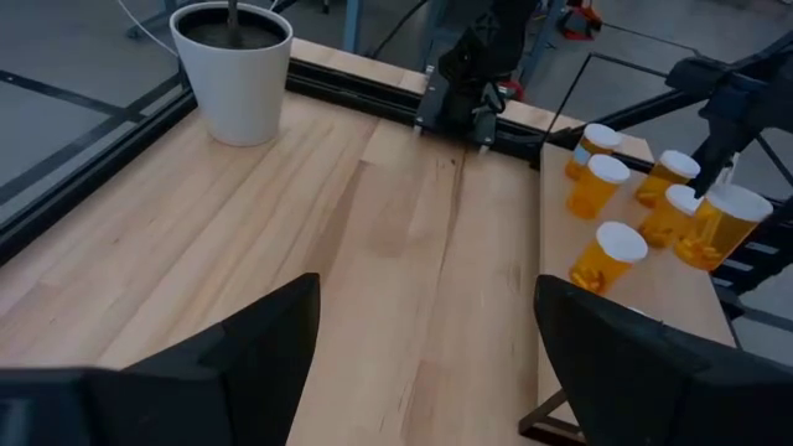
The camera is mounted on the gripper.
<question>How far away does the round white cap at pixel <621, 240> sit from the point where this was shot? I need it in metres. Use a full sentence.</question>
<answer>The camera sees the round white cap at pixel <621, 240> at a depth of 0.370m.</answer>
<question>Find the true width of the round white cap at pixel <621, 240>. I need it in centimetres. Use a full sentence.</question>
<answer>Measured across, the round white cap at pixel <621, 240> comes to 4.5cm.</answer>
